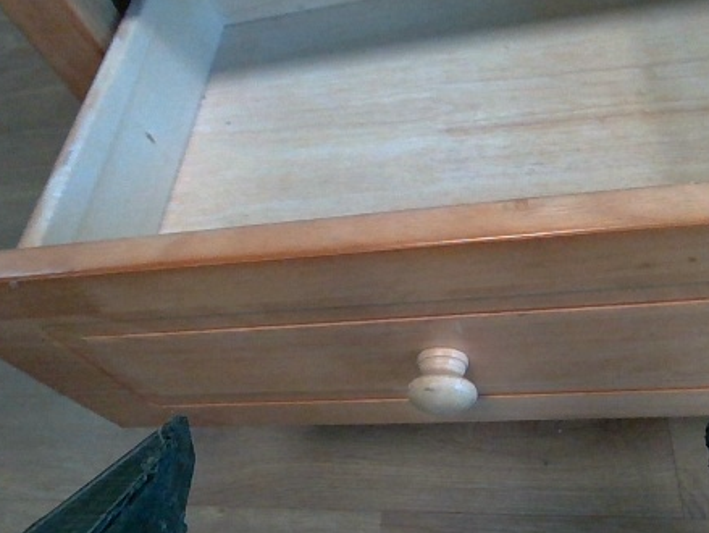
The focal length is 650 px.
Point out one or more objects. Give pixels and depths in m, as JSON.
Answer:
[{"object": "drawer", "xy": [522, 325], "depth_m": 0.203}]

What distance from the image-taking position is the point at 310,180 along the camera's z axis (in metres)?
0.349

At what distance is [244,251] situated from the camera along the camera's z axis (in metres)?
0.188

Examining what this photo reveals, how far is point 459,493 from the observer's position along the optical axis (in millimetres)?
535

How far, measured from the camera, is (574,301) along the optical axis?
0.620 feet

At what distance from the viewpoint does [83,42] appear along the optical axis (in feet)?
1.182

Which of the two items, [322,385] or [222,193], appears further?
[222,193]

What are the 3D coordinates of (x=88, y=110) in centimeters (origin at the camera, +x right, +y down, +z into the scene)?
(-12.7, -7.4, 31.6)

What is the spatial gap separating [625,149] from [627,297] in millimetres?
142

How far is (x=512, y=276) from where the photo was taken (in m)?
0.181

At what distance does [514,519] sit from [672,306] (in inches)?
14.90

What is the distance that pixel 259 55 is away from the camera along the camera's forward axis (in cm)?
41.9

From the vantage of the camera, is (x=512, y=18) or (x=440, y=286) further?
(x=512, y=18)

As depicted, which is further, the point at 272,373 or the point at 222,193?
the point at 222,193

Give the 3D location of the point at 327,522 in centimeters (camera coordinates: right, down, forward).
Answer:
(-2.4, 22.4, 55.5)

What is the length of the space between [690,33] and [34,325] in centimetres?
33.6

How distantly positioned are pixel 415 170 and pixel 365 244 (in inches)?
6.41

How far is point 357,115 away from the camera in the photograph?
0.366 metres
